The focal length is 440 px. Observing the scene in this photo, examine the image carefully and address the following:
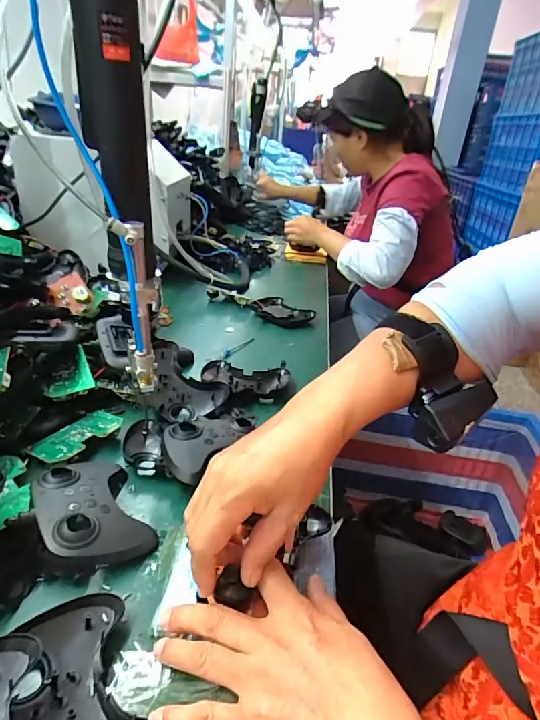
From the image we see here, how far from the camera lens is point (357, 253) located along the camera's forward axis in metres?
1.027

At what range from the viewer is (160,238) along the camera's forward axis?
89.8 cm

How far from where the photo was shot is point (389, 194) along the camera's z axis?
3.374ft

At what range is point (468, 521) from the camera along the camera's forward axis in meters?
1.343

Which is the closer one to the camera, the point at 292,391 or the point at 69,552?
the point at 69,552

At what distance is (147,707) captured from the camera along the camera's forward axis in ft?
0.894

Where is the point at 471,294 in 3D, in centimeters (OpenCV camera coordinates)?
(15.7, -5.1, 34.2)

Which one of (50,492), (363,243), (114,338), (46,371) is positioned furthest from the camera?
(363,243)

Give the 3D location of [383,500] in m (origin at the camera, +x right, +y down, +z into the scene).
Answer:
(0.364, 0.449, 1.402)

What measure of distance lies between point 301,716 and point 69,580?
208 mm

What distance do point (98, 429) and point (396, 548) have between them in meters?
0.363

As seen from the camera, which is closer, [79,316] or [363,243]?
[79,316]

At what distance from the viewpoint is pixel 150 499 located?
426mm

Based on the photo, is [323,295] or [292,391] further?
[323,295]

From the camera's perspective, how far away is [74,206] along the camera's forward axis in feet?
2.720

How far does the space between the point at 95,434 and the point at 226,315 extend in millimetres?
432

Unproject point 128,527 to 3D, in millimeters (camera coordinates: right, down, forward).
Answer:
(-119, 142, 371)

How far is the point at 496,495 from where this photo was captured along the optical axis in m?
1.321

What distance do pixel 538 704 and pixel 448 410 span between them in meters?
0.165

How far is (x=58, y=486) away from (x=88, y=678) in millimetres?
155

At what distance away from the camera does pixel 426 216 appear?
3.507 feet

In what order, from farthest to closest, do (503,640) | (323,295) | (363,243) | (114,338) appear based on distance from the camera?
(323,295) > (363,243) > (114,338) > (503,640)

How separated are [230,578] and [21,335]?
0.368m
